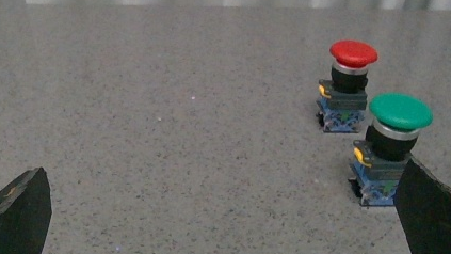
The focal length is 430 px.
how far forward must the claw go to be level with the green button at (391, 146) ~14.4 centimeters.
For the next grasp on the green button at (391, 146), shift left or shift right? Right.
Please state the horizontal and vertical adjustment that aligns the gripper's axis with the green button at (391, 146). 13.2 centimeters right and 10.2 centimeters down.
